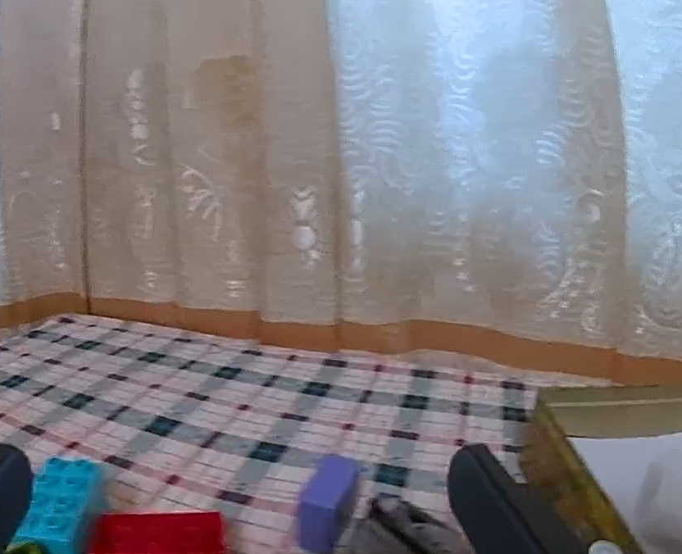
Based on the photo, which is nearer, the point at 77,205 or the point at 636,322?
the point at 636,322

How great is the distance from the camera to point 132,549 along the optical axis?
0.188 meters

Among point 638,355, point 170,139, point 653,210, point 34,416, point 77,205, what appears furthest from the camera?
point 77,205

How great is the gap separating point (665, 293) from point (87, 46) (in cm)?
65.0

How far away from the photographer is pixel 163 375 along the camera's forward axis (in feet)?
1.372

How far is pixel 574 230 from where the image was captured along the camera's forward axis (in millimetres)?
416

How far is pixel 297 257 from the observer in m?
0.482

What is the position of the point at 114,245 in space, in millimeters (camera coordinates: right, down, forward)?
(-255, -38, 528)

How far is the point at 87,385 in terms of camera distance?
382mm

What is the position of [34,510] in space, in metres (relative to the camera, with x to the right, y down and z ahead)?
(-0.133, 0.106, 0.177)

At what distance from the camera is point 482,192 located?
0.455m

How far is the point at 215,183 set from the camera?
1.601ft

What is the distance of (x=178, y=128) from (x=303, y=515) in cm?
39.8

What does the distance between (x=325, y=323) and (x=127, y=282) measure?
0.236m

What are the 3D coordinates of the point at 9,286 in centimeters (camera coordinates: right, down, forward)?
(-41.7, 0.7, 53.7)

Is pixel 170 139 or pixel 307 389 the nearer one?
pixel 307 389

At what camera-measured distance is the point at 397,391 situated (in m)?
0.420

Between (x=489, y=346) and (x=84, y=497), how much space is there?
1.249ft

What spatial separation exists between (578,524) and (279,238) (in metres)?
0.361

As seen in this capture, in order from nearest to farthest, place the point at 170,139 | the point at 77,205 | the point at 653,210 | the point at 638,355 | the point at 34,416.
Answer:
the point at 34,416 → the point at 653,210 → the point at 638,355 → the point at 170,139 → the point at 77,205

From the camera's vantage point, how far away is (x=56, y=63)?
47.2 cm

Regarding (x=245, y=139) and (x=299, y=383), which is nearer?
(x=299, y=383)

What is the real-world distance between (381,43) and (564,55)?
16.2cm
